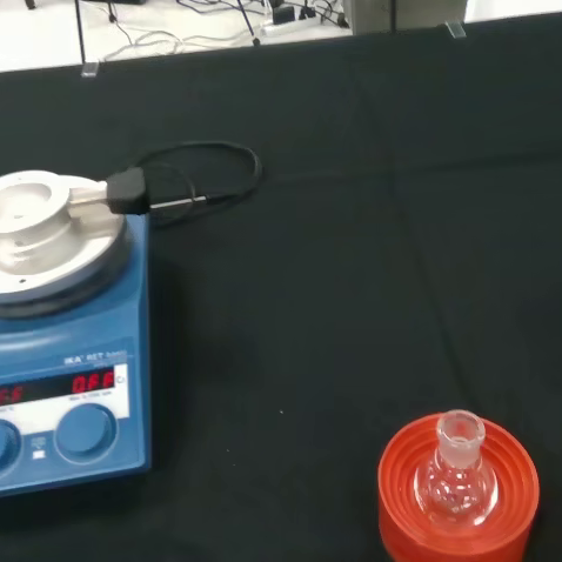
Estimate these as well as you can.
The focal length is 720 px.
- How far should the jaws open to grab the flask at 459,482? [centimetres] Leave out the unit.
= 4.6
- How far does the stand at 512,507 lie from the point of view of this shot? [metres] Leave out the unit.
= 0.424
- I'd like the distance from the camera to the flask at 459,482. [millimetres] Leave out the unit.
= 420
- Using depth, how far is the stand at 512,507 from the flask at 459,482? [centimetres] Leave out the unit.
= 3.5
